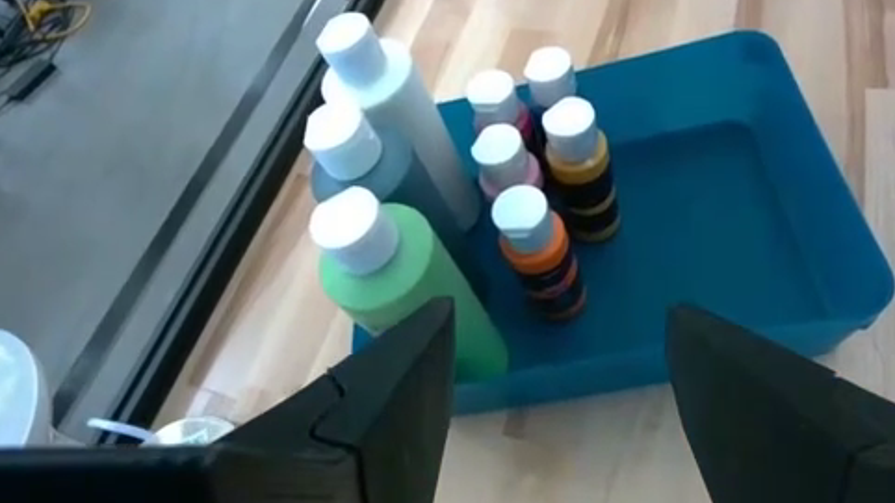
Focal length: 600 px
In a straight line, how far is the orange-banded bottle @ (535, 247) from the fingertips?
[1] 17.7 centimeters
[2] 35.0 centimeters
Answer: 1
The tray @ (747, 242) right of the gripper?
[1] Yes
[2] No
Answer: 1
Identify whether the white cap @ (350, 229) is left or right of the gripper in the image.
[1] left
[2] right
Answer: 1
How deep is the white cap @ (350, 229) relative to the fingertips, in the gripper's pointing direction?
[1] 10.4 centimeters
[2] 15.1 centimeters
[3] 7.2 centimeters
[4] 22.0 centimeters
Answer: 1
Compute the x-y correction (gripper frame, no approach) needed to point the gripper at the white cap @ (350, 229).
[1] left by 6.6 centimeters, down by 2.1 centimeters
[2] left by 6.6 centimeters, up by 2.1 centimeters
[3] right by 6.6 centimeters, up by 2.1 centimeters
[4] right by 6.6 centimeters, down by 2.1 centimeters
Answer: 1
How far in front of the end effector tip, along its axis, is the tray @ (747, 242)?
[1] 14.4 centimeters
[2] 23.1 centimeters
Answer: 2
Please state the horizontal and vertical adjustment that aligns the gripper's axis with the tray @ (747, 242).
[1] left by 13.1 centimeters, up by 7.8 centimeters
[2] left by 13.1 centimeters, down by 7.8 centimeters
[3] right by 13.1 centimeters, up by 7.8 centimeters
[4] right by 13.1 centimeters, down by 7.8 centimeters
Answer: 4
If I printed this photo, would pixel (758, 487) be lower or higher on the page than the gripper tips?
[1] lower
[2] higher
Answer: 1
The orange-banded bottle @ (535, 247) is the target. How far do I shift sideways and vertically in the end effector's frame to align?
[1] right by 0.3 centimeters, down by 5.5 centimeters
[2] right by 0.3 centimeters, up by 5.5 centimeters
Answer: 1
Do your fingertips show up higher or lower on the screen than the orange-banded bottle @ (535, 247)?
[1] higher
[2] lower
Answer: 2
